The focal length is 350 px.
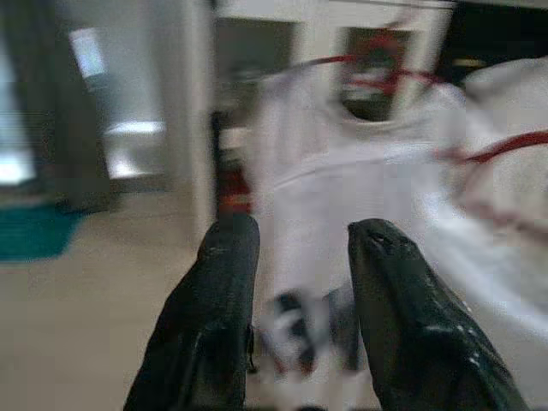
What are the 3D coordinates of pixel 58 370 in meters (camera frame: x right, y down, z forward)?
(-0.536, 0.402, 0.846)

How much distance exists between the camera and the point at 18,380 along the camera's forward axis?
2.723 feet

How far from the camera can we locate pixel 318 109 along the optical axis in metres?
0.534

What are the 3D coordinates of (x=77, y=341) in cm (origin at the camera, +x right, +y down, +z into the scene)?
(-51.5, 34.7, 88.9)

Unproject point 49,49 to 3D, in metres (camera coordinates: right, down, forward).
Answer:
(-0.655, -0.456, 0.986)

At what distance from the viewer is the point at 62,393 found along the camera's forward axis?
82.0 cm

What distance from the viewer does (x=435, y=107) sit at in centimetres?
43.5

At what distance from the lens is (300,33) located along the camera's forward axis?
0.919 meters

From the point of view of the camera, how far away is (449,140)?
439 mm

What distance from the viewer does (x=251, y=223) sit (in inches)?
3.61

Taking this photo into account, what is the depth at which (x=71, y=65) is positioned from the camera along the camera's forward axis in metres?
1.015

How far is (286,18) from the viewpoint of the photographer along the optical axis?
885 mm
